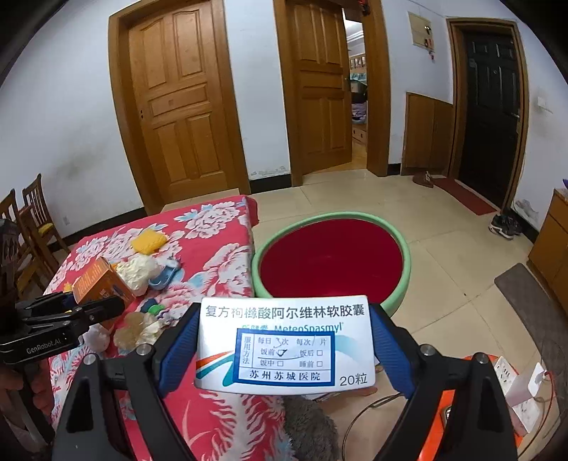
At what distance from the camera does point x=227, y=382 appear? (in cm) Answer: 8.3 centimetres.
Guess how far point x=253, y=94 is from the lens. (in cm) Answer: 130.9 centimetres.
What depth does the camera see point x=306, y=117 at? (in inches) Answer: 68.8 inches.
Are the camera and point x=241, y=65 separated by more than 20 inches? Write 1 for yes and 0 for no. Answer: 1
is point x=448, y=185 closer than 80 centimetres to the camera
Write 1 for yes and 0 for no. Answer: 0
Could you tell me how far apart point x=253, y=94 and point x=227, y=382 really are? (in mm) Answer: 1714 millimetres.
